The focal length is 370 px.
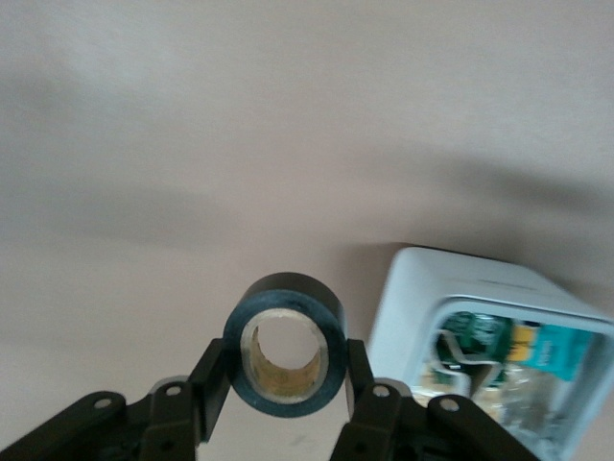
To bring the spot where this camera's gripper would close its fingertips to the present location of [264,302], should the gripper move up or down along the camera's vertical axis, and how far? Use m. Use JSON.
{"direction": "up", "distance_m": 0.037}

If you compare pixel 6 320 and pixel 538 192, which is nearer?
pixel 538 192

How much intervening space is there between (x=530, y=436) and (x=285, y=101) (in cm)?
32.7

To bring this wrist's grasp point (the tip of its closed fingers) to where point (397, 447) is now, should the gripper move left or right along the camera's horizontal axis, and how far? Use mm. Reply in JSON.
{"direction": "right", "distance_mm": 35}

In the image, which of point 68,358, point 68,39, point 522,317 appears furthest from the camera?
point 68,358

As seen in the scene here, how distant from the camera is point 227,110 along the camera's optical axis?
1.039ft

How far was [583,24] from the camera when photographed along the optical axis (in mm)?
300

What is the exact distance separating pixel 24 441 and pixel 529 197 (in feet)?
1.261

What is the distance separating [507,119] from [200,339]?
361 mm

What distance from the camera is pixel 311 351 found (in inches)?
15.54

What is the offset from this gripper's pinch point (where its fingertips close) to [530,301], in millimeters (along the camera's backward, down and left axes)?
(-91, -16, -162)

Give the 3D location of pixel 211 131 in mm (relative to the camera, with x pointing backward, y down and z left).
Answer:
(-322, -90, 85)

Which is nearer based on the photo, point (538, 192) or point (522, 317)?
point (522, 317)

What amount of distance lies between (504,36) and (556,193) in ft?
0.488

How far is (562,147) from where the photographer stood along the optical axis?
33.1 centimetres

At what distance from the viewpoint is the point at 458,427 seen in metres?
0.097

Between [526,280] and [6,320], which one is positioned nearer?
[526,280]

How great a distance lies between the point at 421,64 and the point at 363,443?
0.303 metres

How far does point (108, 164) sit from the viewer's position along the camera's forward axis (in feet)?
1.079

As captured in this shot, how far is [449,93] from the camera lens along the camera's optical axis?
31.5 cm

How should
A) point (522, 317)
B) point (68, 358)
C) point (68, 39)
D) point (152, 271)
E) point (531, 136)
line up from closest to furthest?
1. point (522, 317)
2. point (68, 39)
3. point (531, 136)
4. point (152, 271)
5. point (68, 358)

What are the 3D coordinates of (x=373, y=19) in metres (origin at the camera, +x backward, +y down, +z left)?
(-0.296, -0.172, -0.051)

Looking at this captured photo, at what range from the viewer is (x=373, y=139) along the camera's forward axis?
0.326 m

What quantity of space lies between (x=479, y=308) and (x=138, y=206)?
296 millimetres

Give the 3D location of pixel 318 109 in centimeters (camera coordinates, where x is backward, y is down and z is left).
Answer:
(-31.8, -10.7, -0.8)

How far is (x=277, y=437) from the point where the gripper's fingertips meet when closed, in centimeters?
32.0

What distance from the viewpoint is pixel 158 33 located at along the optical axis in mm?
297
